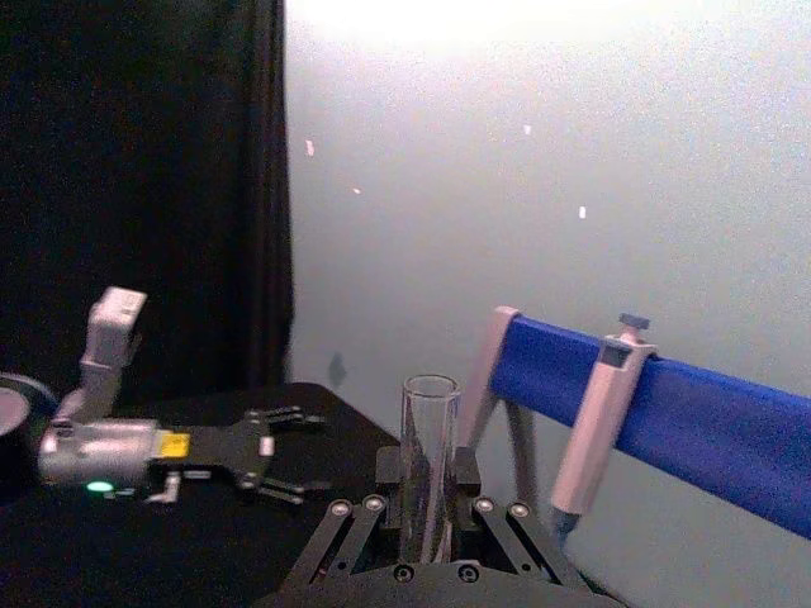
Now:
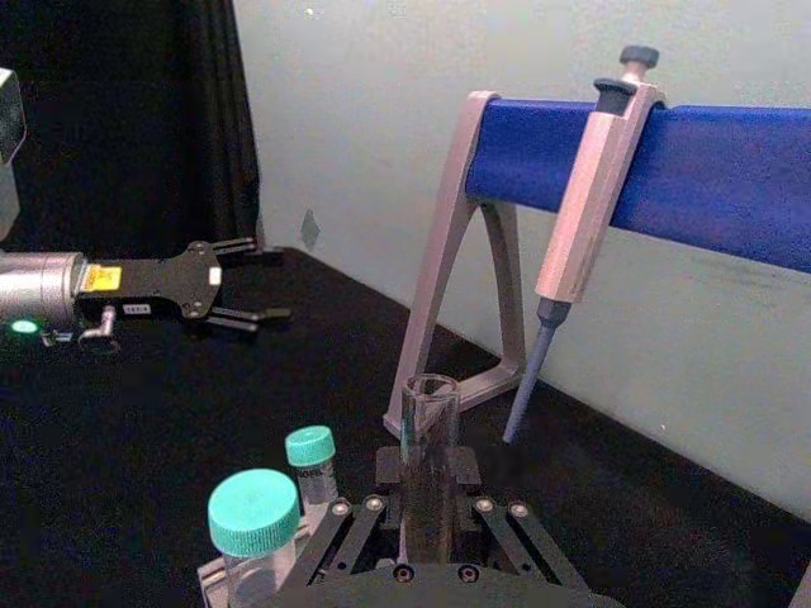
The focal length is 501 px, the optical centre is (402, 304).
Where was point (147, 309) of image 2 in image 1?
[206, 475]
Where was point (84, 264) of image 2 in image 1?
[158, 430]
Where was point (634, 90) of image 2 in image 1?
[630, 350]
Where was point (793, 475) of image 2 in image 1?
out of view
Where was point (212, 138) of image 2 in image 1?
[256, 280]
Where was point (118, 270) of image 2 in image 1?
[186, 438]
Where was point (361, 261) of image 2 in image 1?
[384, 408]
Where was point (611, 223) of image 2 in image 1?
[616, 446]
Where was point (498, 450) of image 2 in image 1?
out of view
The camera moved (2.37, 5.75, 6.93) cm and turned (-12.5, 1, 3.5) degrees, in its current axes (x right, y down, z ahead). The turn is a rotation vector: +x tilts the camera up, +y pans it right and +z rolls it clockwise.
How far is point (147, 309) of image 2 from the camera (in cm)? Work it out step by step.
Match in image 1: (206, 475)
Lens distortion: small
Without the rotation = (206, 475) rotated by (12.5, -1, -3.5) degrees = (213, 372)
Shift in x = 213 - 147 = 66 px
Pixels from centre = 213 - 402 = -189 px
Depth = (focal length × move right - pixels from centre × move ahead) / shift = (501 × 2.37 - (-189) × 6.93) / 66 = (1187.37 - (-1309.77)) / 66 = 2497.14 / 66 = 37.8 cm
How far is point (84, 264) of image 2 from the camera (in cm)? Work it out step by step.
Match in image 1: (158, 430)
Lens distortion: small
Without the rotation = (158, 430) rotated by (12.5, -1, -3.5) degrees = (160, 333)
Shift in x = 160 - 84 = 76 px
Pixels from centre = 160 - 402 = -242 px
Depth = (focal length × move right - pixels from centre × move ahead) / shift = (501 × 2.37 - (-242) × 6.93) / 76 = (1187.37 - (-1677.06)) / 76 = 2864.43 / 76 = 37.7 cm
